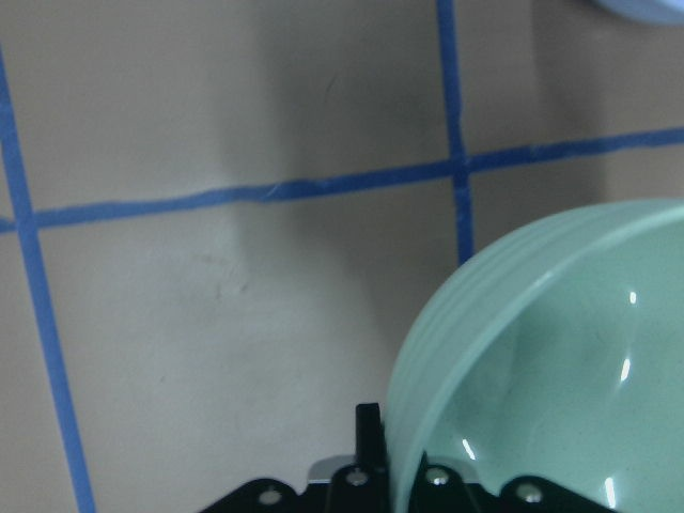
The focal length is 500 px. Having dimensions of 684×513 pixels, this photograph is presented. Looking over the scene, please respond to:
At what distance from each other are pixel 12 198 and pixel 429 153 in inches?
9.02

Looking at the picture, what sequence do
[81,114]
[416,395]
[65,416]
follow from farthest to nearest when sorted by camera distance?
[65,416] → [81,114] → [416,395]

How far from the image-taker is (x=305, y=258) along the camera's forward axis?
28.6 cm

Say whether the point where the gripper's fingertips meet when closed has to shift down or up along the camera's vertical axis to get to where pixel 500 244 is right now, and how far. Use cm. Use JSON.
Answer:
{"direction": "up", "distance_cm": 6.2}

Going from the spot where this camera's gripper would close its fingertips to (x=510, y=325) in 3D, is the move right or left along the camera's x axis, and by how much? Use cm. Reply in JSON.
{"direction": "right", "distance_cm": 4.9}

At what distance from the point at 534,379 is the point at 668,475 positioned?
6.0cm

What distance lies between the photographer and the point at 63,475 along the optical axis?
290mm

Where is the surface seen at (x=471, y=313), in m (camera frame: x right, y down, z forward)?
(0.033, 0.014, 0.128)

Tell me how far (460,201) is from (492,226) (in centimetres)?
2.5

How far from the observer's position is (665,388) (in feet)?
0.608

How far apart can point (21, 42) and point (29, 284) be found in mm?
127

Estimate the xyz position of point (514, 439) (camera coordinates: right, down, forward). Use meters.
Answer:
(0.067, 0.071, 0.195)

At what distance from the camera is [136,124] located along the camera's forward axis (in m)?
0.265

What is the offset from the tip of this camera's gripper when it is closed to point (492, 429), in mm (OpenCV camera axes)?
(46, 10, 35)

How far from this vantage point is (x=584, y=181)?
29.9 centimetres

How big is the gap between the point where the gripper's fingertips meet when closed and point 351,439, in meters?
0.152

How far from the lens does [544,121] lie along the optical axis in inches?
11.43

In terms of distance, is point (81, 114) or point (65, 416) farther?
point (65, 416)

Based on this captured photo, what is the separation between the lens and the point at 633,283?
0.568ft

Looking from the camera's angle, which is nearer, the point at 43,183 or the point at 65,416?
the point at 43,183

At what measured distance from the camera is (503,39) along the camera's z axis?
0.280m

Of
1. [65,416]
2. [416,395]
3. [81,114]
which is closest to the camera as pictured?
[416,395]

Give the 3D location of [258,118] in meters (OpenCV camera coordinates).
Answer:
(-0.048, -0.077, 0.272)

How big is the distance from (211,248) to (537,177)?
0.640 feet

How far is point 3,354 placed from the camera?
0.275 metres

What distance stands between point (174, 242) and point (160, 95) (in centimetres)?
7.9
